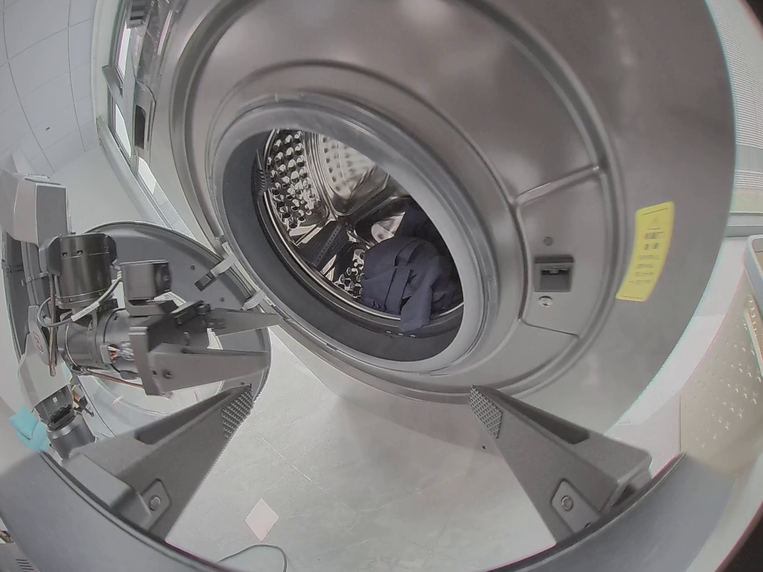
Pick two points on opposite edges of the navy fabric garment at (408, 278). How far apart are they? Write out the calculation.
True span ≈ 13.1 cm
Opposite edges: (385, 312), (432, 244)
Span in pixels = √((432 − 385)² + (312 − 244)²) = 83 px
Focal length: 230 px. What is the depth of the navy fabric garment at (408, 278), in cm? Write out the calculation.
Depth = focal length × true span / span in pixels = 230 × 13.1 / 83 = 36.3 cm
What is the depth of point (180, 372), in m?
0.12
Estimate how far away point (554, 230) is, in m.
0.09
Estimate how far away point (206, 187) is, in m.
0.25
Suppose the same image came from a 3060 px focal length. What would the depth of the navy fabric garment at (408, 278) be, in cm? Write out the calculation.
Depth = focal length × true span / span in pixels = 3060 × 13.1 / 83 = 483.0 cm
